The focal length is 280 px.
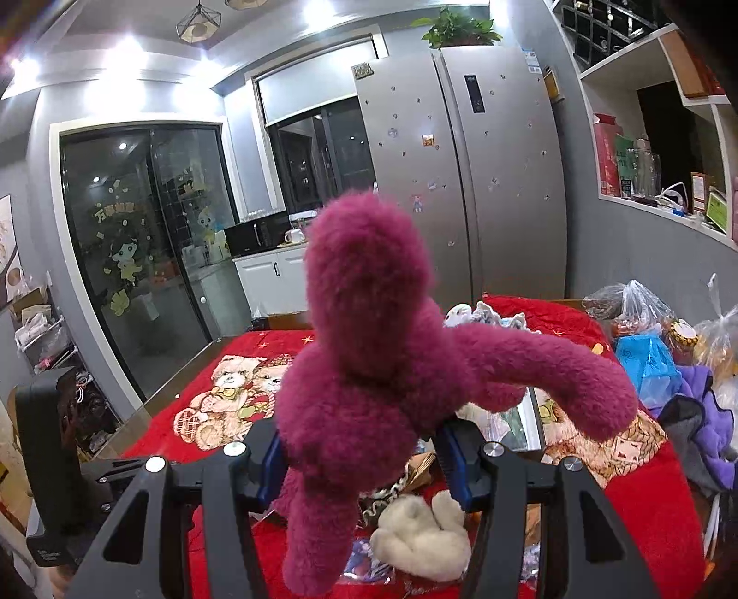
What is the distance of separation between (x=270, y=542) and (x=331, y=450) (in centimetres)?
28.8

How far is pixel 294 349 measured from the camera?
0.65 metres

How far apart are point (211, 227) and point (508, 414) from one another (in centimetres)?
239.5

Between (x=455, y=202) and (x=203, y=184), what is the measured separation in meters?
1.97

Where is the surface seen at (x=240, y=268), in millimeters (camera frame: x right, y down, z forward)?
(-1008, -409, 2146)

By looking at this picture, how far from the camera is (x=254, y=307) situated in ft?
7.52

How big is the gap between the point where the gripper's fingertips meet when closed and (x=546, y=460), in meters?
0.30

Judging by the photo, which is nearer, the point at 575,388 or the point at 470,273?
the point at 575,388

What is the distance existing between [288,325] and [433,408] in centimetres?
80.1

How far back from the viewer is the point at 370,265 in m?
0.07

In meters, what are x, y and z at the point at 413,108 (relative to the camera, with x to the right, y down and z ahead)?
(0.224, -0.927, 0.984)

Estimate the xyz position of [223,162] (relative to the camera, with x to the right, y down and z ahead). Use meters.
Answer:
(-1.259, -1.397, 2.043)

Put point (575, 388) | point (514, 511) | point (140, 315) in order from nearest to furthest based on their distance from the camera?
point (514, 511) < point (575, 388) < point (140, 315)

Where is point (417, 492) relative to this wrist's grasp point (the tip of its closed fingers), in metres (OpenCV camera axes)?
(0.061, 0.163, 0.146)

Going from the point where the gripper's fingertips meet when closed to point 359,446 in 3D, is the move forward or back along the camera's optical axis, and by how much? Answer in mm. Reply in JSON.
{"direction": "back", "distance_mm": 48}

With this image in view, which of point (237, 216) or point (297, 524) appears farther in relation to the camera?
point (237, 216)

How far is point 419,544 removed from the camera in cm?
18.5

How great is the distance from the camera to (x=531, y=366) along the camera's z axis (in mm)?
88

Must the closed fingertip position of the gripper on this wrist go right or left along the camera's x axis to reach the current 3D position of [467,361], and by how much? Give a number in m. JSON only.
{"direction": "right", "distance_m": 0.036}

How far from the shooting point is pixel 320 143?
6.493ft

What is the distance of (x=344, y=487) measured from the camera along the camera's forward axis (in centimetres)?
8.5

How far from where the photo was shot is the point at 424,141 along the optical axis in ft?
3.45

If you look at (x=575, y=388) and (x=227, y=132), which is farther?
(x=227, y=132)

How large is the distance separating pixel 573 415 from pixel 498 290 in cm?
134.0

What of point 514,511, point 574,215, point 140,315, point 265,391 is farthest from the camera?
point 140,315

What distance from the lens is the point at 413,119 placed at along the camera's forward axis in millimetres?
1011

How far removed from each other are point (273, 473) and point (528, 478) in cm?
7.8
